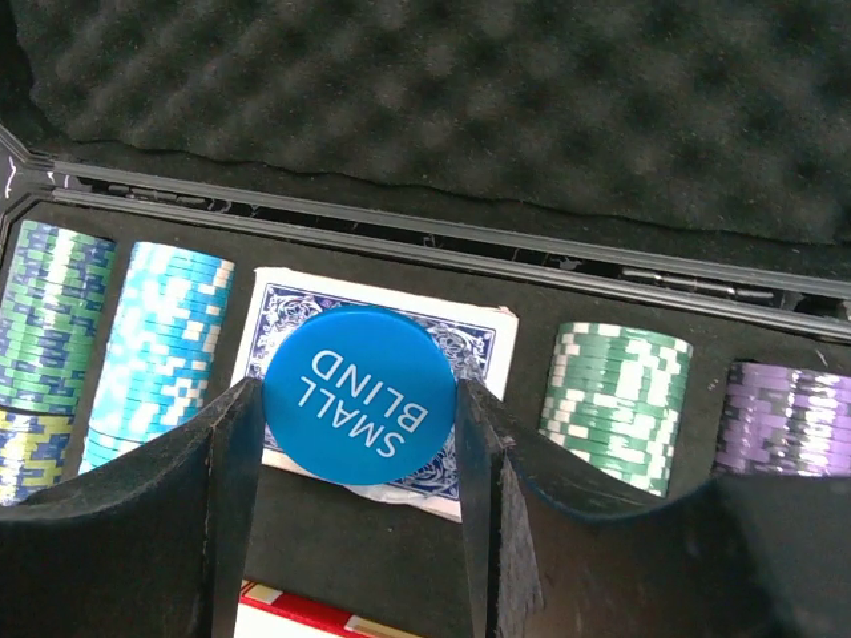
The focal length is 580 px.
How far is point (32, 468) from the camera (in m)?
0.209
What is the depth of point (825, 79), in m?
0.156
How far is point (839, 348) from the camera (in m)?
0.165
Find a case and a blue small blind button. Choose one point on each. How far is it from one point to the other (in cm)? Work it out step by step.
Case: at (818, 305), depth: about 16.7 cm
Blue small blind button: at (359, 382), depth: about 14.8 cm
Difference across the image: about 13.5 cm
Depth difference = 16.7 - 14.8 = 1.9 cm
Straight-line distance = sqrt(difference across the image^2 + depth difference^2) = sqrt(13.5^2 + 1.9^2) = 13.6 cm
